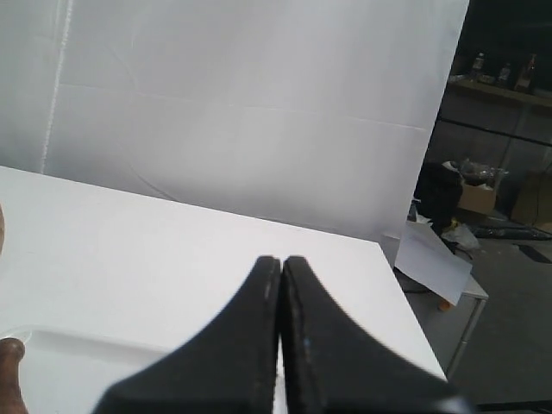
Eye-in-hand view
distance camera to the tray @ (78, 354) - 0.373 m.
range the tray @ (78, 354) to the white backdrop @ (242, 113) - 0.491 m.
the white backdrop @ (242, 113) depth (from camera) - 0.760 m.
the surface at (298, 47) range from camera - 0.724 m.
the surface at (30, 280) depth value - 0.448 m.
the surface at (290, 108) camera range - 0.755 m.
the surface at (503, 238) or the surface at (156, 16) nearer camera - The surface at (156, 16).
